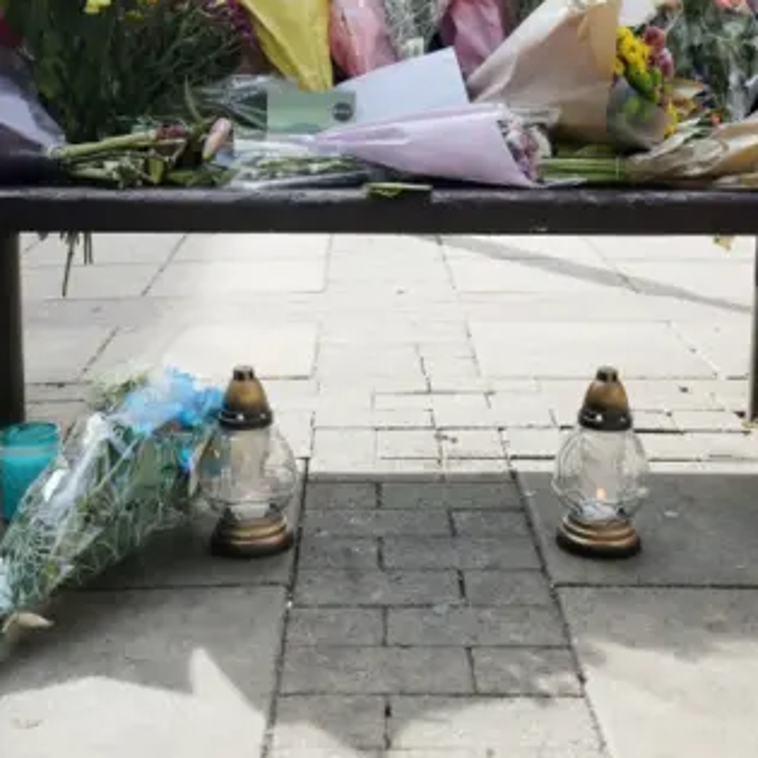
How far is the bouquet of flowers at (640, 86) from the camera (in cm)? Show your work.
Opposite edges: (644, 26), (644, 147)
True size: about 27.2 cm
Size in the image = 147 - 26 = 121 px
Focal length: about 1290 px
Depth = focal length * true size / size in the image = 1290 * 27.2 / 121 = 290.0 cm
